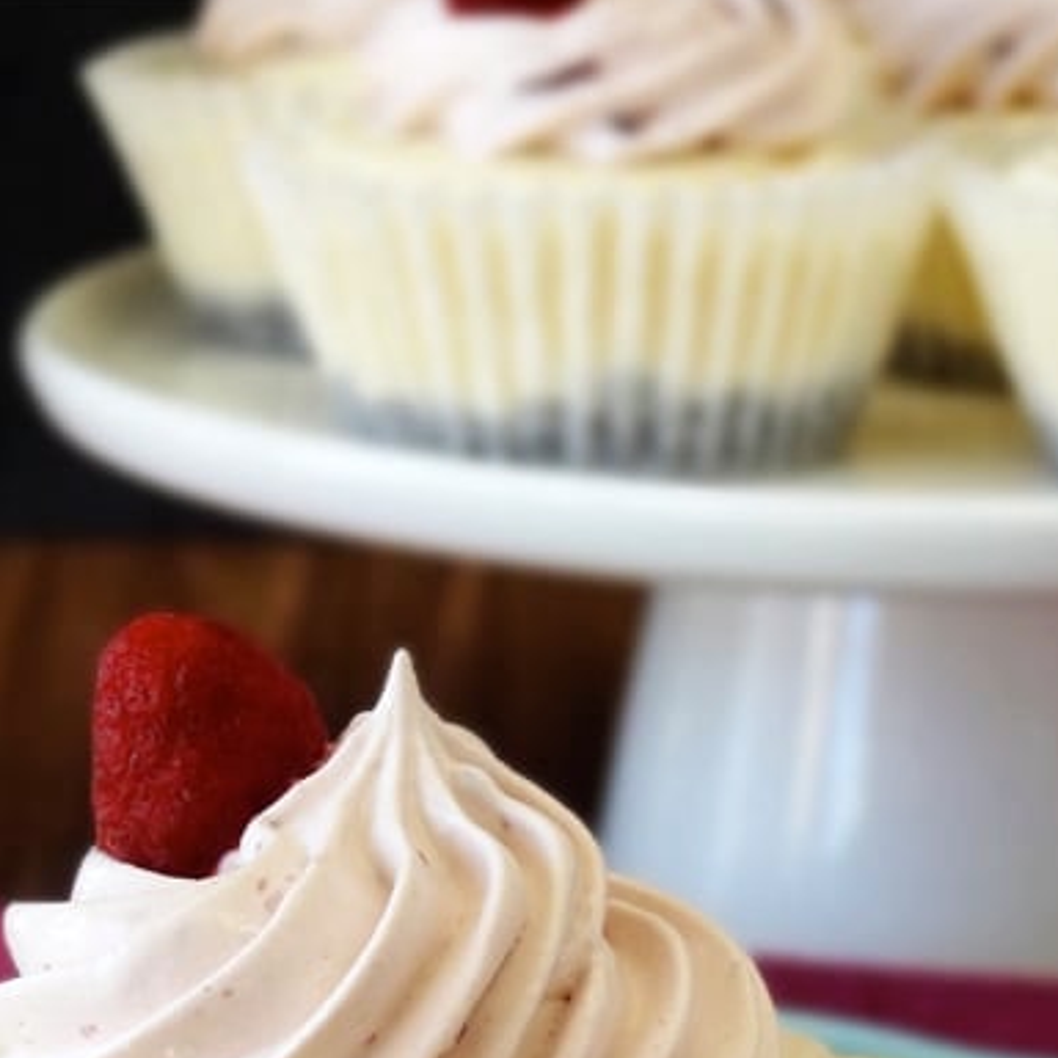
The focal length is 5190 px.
the fresh raspberry at pixel (191, 739)_width (millimetres): 17
the pink frosting swirl at pixel (381, 990) → the fresh raspberry at pixel (191, 739) length (millimetres): 22
